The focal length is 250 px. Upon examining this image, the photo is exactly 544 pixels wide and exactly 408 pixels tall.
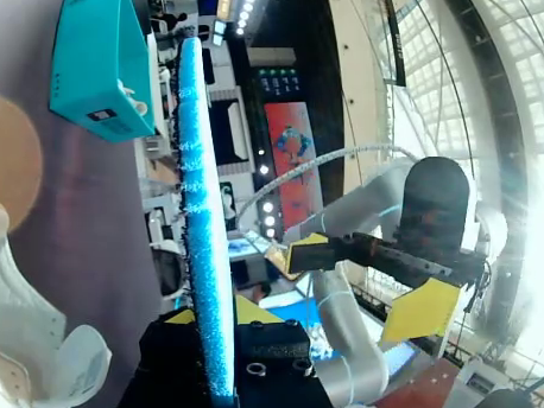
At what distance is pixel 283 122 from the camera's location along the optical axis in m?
6.548

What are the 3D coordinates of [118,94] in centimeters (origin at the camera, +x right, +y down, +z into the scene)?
(-25.1, -18.8, 33.5)

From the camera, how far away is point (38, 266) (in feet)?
0.738

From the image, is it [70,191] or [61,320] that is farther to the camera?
[70,191]

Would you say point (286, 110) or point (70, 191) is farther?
point (286, 110)

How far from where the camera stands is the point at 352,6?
446.3 cm

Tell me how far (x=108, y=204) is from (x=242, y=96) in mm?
6403

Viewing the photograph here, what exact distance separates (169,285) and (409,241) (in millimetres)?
1631

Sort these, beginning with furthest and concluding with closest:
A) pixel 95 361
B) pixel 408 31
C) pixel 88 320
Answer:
pixel 408 31, pixel 88 320, pixel 95 361

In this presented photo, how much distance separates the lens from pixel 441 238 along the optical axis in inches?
6.39

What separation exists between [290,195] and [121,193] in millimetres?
6050

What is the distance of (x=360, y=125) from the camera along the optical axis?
19.158ft

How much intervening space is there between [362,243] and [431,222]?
0.064 meters

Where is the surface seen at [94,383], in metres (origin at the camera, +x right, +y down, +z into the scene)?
(-0.107, 0.120, 0.100)

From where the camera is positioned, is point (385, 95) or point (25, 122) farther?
point (385, 95)

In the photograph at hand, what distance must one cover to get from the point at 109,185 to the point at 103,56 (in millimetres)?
384

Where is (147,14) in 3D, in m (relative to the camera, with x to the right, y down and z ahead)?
(-0.848, -1.429, 1.304)

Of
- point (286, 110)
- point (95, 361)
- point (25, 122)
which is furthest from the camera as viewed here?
point (286, 110)

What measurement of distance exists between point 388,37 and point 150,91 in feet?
20.842

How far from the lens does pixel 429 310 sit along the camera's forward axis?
0.087 meters

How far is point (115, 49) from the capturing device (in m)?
0.303

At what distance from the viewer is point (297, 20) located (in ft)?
18.989

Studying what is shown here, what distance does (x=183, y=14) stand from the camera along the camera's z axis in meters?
3.948
